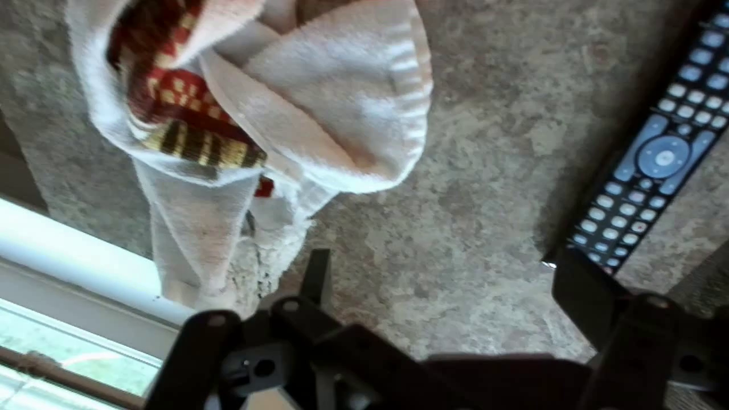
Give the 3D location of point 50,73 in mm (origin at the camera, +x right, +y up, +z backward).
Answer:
(-220, 93, -290)

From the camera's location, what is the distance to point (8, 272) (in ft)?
1.464

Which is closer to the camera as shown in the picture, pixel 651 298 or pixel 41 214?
pixel 651 298

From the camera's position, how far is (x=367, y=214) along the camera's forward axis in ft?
1.034

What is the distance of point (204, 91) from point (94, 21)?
0.068 metres

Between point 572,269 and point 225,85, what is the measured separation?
0.653 feet

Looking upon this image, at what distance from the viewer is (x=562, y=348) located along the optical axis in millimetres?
358

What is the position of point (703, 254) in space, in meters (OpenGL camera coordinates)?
(0.235, -0.032, -0.293)

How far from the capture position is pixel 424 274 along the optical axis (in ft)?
1.109

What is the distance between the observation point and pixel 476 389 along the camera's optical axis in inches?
3.36

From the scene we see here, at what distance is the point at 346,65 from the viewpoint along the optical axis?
0.237m

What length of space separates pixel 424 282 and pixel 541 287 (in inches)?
3.60

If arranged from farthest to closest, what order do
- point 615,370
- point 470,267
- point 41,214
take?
point 41,214
point 470,267
point 615,370

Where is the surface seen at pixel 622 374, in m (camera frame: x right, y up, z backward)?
(0.049, -0.032, -0.080)

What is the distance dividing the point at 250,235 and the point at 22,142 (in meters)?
0.194

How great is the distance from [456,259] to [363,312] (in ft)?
0.331

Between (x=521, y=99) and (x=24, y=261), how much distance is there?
0.517m

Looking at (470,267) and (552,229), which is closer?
(552,229)

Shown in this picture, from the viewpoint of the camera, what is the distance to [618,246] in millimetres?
269

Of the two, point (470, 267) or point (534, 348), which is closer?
point (470, 267)

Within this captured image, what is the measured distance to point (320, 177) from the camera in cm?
26.1

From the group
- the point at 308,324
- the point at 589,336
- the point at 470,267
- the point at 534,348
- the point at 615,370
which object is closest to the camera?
the point at 615,370

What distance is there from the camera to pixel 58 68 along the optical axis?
0.287 m
